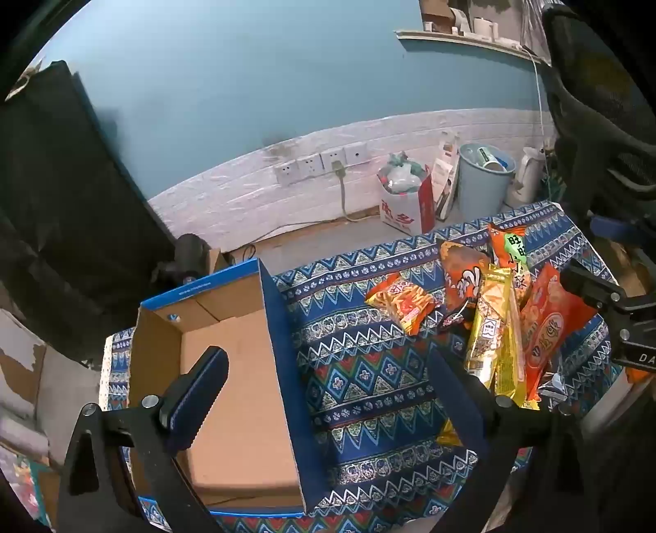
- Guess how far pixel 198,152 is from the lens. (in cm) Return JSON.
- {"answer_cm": 69.6}
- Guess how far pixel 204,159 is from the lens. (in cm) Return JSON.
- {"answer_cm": 72.2}
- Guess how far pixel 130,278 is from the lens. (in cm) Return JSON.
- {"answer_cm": 63.1}
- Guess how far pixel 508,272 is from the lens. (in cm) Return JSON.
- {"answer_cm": 26.8}
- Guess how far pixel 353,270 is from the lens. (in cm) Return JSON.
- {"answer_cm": 41.0}
